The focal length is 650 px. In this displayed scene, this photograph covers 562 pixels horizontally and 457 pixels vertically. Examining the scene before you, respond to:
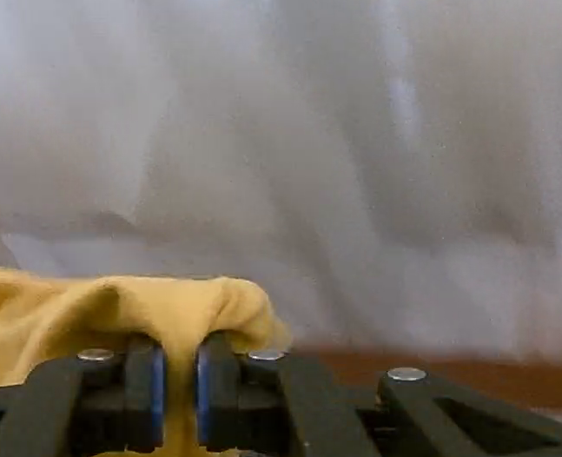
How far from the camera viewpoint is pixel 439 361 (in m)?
0.584

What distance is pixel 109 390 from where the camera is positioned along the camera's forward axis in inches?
3.84

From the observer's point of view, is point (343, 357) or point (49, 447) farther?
point (343, 357)

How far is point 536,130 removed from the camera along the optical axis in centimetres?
42.2

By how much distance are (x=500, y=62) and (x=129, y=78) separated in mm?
304

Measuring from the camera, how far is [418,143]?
1.551 ft

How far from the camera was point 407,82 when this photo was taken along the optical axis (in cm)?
44.6

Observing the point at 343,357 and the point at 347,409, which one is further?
the point at 343,357

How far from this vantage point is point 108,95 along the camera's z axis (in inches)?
21.51

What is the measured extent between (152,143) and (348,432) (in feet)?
1.672

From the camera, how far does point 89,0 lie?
49.2 cm

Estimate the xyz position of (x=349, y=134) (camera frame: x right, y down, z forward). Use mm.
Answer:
(53, -71, 490)

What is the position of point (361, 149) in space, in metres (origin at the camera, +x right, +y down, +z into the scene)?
(0.063, -0.060, 0.494)

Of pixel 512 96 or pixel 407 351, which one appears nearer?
pixel 512 96

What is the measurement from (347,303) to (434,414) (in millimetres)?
519

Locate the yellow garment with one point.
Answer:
(78, 309)

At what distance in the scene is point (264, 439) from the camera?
0.096 m

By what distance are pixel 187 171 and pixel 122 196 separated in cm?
8.7
